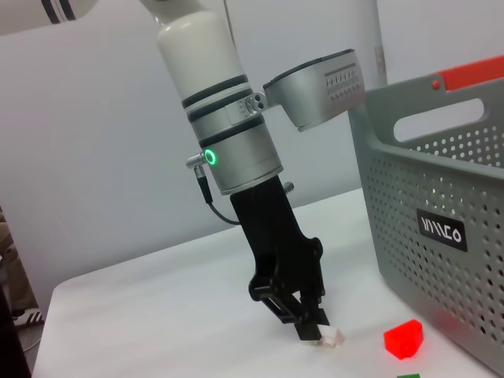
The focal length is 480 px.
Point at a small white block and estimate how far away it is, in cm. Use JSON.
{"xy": [333, 338], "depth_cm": 42.1}
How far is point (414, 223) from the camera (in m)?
0.384
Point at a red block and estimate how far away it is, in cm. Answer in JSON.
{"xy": [403, 339], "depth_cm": 38.8}
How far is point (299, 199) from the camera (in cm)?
84.0
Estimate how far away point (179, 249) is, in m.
0.745
